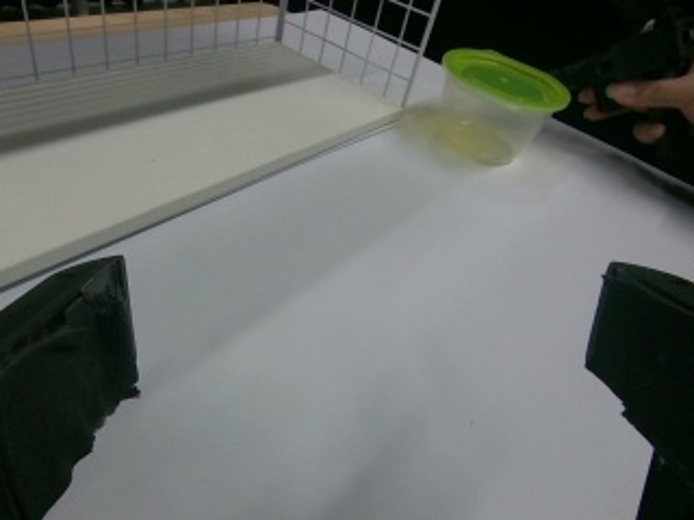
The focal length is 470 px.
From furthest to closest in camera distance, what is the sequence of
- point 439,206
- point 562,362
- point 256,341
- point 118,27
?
1. point 118,27
2. point 439,206
3. point 562,362
4. point 256,341

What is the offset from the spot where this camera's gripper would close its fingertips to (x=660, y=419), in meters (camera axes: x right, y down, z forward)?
(0.046, 0.017, -0.038)

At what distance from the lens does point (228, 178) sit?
27.5 cm

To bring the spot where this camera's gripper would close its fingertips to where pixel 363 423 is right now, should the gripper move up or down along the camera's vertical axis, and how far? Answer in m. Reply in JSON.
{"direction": "down", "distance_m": 0.060}

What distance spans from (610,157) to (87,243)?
0.470 meters

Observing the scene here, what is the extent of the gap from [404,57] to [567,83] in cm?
19.3

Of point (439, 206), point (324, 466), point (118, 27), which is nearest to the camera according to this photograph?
point (324, 466)

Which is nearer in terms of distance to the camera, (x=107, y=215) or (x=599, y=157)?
(x=107, y=215)

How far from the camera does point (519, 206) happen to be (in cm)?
35.9

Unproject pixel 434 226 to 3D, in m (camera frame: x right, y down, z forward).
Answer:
(0.057, -0.022, 0.313)

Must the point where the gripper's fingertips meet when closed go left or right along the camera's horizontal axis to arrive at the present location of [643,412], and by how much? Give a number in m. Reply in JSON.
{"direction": "right", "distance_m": 0.046}

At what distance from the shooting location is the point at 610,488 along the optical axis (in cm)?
20.1

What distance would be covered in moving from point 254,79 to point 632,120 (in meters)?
0.353

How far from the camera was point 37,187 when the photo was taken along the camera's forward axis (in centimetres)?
22.8

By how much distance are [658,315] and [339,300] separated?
17.5 cm

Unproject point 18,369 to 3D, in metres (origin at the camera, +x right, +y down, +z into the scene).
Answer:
(-0.042, 0.014, 0.056)

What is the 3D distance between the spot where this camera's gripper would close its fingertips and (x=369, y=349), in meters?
0.115

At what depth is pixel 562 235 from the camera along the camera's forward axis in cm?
34.4

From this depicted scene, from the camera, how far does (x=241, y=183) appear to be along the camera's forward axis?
28.6 centimetres

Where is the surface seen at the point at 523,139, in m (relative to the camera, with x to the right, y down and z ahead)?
(0.139, -0.095, 0.381)

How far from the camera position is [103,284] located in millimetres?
78

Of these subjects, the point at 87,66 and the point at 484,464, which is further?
the point at 87,66

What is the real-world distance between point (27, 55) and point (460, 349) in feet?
1.222

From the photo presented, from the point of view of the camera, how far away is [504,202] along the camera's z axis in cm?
35.9

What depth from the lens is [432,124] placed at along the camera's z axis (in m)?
0.431

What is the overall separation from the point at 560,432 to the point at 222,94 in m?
0.308

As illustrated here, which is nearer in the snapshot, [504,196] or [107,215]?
[107,215]
